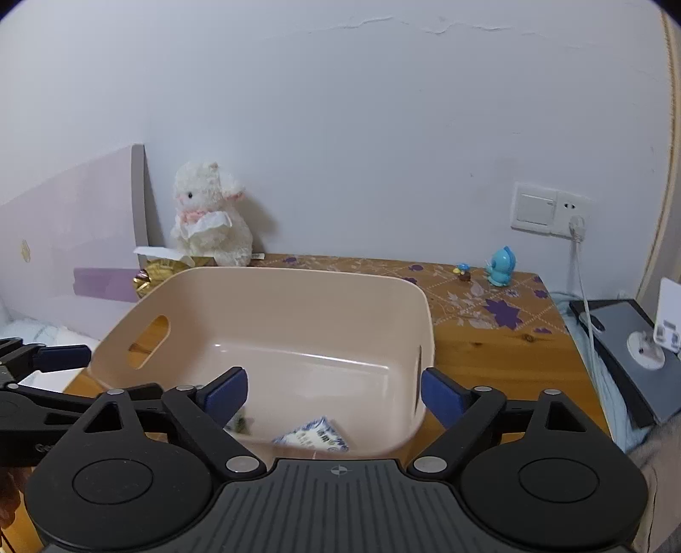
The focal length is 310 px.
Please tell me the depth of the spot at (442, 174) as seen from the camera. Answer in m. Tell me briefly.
Relative to the camera, the spot at (442, 174) sits at a depth of 0.520 metres.
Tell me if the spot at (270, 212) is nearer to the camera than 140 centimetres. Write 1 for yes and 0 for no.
1
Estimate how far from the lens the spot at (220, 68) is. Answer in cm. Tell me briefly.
The camera sees the spot at (220, 68) at a depth of 48.6 centimetres.
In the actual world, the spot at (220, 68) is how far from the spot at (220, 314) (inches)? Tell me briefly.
Going straight from the spot at (220, 68) to the spot at (220, 314) covers 19.9 inches.
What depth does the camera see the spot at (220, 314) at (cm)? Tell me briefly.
The distance between the lens and the spot at (220, 314) is 38.7 centimetres.
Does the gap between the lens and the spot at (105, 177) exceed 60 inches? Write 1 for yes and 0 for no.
0
